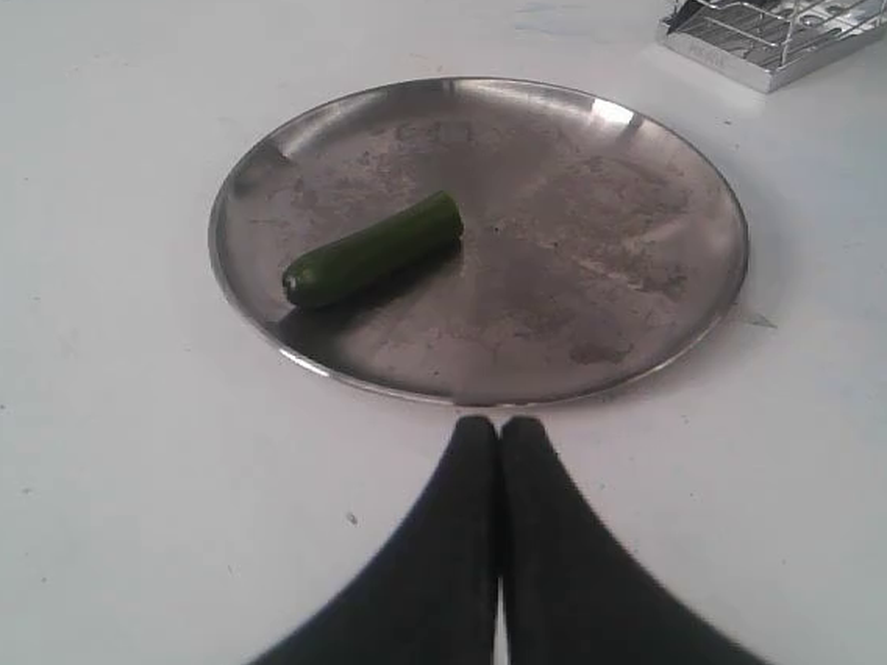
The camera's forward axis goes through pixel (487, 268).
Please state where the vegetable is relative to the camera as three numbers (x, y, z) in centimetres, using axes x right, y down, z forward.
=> [-5.0, -0.9, 34.4]
